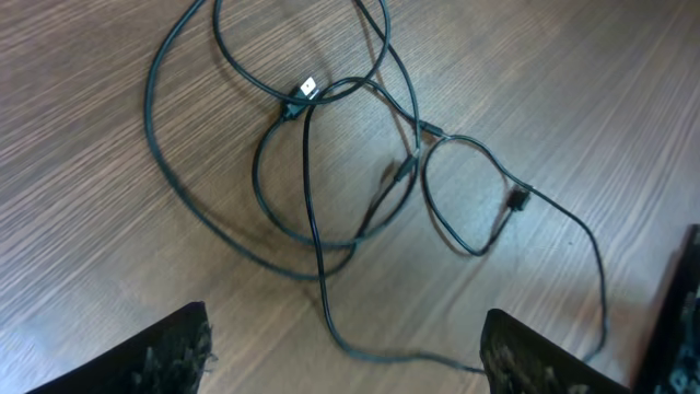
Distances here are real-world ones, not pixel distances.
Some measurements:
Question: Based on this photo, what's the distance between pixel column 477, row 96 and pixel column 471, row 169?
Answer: 68 millimetres

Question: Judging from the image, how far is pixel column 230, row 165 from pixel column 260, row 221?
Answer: 39 millimetres

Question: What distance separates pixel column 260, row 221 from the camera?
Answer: 222 millimetres

